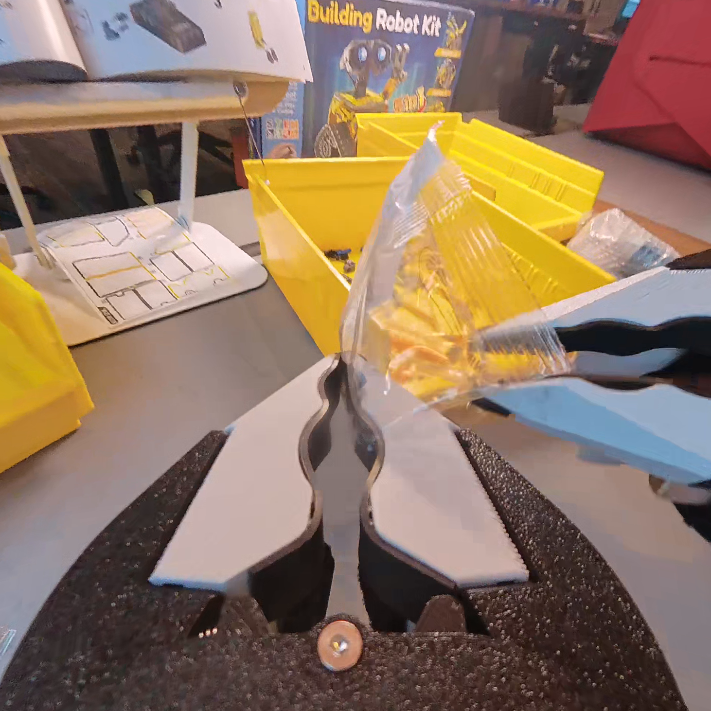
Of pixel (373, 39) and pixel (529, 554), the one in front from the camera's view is pixel (529, 554).
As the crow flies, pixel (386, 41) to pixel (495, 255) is 0.62 metres.
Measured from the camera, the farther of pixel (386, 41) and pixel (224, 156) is pixel (224, 156).
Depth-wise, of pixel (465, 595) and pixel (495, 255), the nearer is pixel (465, 595).
